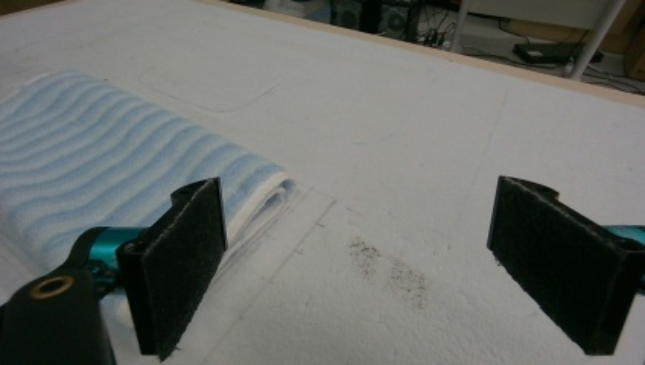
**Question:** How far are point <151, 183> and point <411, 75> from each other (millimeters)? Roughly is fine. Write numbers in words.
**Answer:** two hundred seventy-six millimetres

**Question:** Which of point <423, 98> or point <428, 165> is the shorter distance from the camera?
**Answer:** point <428, 165>

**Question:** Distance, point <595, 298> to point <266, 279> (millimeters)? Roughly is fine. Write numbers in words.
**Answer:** one hundred forty-six millimetres

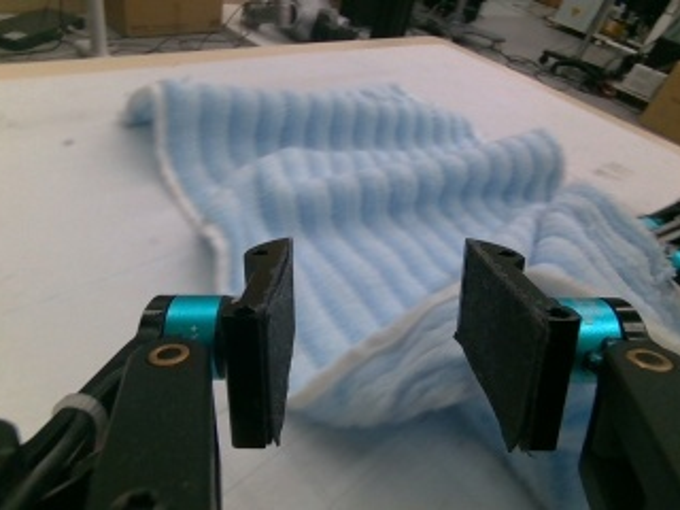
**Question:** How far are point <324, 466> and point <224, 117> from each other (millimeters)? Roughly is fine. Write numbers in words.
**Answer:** two hundred six millimetres

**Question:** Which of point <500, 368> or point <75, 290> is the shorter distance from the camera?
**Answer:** point <500, 368>

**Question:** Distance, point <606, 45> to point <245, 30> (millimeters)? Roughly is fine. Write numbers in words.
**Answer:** two thousand seven hundred millimetres

